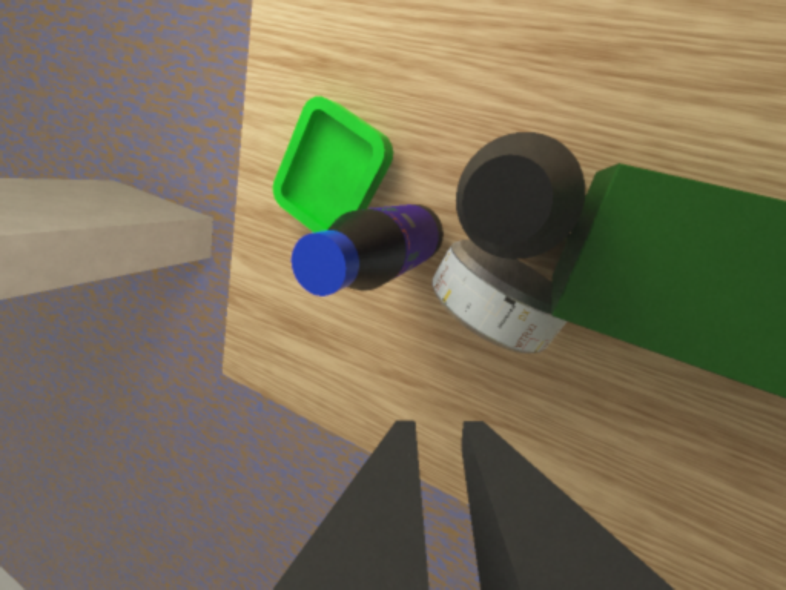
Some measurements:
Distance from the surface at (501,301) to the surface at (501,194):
0.084 meters
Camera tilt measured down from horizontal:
63°
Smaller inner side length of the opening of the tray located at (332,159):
0.061 meters
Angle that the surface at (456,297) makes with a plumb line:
61°
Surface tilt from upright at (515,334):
65°
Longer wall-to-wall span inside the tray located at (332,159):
0.078 meters
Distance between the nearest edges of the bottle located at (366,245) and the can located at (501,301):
0.014 meters
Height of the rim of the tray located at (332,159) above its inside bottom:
0.009 meters
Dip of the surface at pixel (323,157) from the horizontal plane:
0°
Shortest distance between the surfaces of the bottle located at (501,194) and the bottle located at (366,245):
0.037 meters
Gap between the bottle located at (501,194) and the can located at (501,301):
0.013 meters
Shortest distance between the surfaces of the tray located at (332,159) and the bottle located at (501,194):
0.078 meters
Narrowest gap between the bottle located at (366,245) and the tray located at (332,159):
0.023 meters
